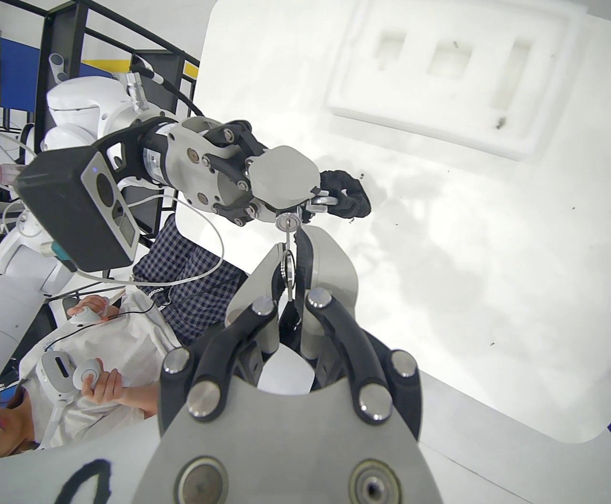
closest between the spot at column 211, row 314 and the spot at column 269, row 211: The spot at column 269, row 211
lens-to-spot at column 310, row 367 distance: 49.8 cm
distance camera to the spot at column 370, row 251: 42.5 cm
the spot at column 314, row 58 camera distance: 41.3 cm
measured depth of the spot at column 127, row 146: 18.0 cm
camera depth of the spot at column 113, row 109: 19.3 cm
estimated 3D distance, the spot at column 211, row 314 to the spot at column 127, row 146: 65.9 cm
